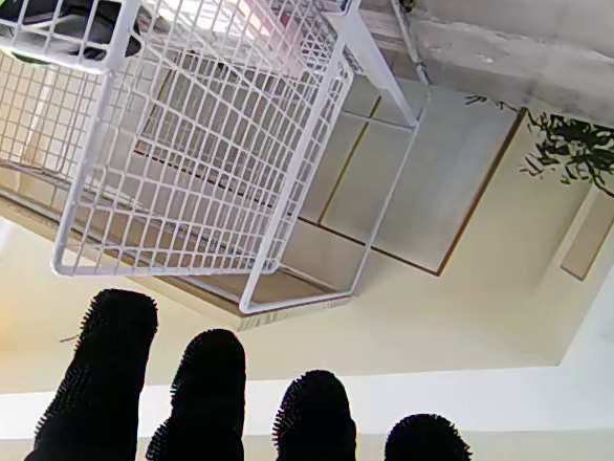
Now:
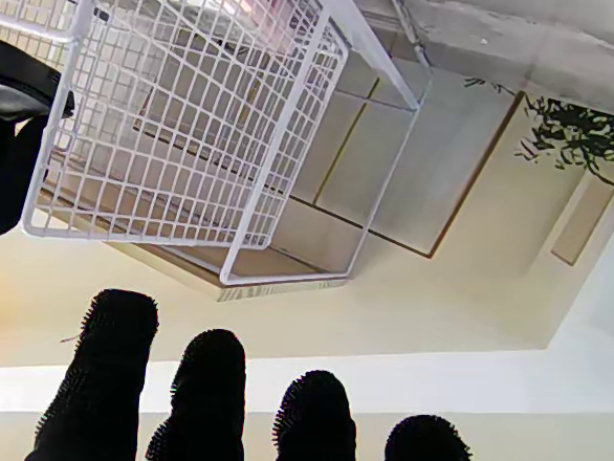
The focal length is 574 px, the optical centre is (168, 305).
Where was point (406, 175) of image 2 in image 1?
[410, 193]
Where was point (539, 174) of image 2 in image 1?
[544, 189]
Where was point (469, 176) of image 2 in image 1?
[474, 192]
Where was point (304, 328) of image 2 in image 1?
[316, 350]
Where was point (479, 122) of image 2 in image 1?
[481, 138]
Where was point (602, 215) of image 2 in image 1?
[611, 229]
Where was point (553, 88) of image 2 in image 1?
[556, 104]
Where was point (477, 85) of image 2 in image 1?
[478, 102]
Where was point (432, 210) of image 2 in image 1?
[438, 227]
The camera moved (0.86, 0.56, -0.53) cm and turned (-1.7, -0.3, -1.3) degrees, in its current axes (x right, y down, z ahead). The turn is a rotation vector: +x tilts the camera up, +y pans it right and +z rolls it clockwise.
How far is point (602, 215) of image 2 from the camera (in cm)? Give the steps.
Same point in image 1: (611, 229)
Lens distortion: small
Corrected for the turn = (611, 229) rotated by (1.7, 0.3, 1.3) degrees = (619, 221)
Shift in x = 619 − 602 = 17 px
Pixels from centre = 619 − 168 = 451 px
Depth = (focal length × move right − pixels from centre × move ahead) / shift = (574 × 0.86 − 451 × (-0.53)) / 17 = (493.64 − (-239.03)) / 17 = 732.67 / 17 = 43.1 cm
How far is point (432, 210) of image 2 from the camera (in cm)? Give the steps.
Same point in image 1: (438, 227)
Lens distortion: small
Corrected for the turn = (438, 227) rotated by (1.7, 0.3, 1.3) degrees = (445, 216)
Shift in x = 445 − 432 = 13 px
Pixels from centre = 445 − 168 = 277 px
Depth = (focal length × move right − pixels from centre × move ahead) / shift = (574 × 0.86 − 277 × (-0.53)) / 13 = (493.64 − (-146.81)) / 13 = 640.45 / 13 = 49.3 cm
